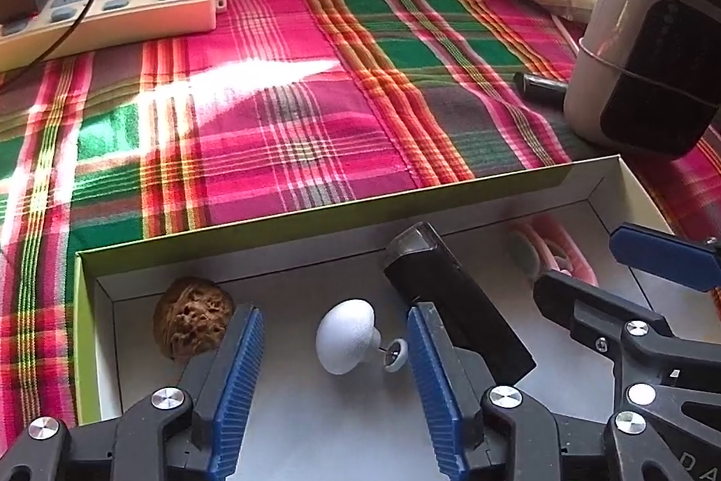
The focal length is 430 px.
Operator: Order the walnut and the shallow box by distance to the camera: which is closest?
Robot: the walnut
Operator: how wide would u say the white knob is
No need to be exact. Spell it out.
Robot: two centimetres
Operator: Camera distance of the white knob? No need to be exact. Spell it out.
Robot: thirteen centimetres
